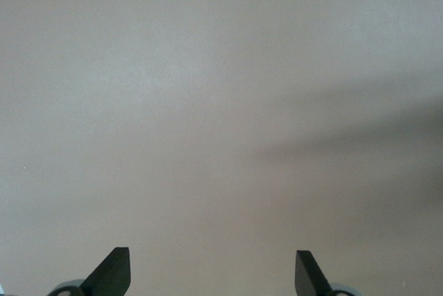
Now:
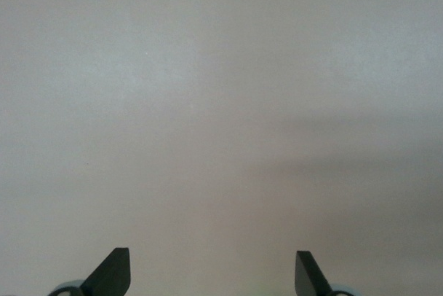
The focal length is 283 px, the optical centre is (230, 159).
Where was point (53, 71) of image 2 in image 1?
[66, 85]
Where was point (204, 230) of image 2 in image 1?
[245, 226]
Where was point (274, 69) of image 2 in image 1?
[297, 43]
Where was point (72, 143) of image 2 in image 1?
[97, 157]
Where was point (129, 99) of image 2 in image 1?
[147, 101]
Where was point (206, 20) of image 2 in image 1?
[215, 2]
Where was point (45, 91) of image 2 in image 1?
[62, 107]
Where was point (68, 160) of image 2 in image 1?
[95, 174]
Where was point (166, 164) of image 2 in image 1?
[195, 163]
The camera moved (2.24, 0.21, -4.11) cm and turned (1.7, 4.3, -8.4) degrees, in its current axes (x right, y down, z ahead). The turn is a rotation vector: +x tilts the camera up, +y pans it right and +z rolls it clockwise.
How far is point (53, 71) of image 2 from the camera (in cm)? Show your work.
In image 1: (66, 85)
Lens distortion: small
Corrected for the turn = (66, 85) rotated by (-1.7, -4.3, 8.4) degrees = (51, 65)
Disparity in y = 65 - 71 = -6 px, too small to triangulate
Depth ≈ 57.5 cm
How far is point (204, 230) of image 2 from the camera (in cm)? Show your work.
In image 1: (245, 226)
Lens distortion: small
Corrected for the turn = (245, 226) rotated by (-1.7, -4.3, 8.4) degrees = (213, 235)
Disparity in x = 213 - 204 = 9 px, too small to triangulate
Depth ≈ 65.4 cm
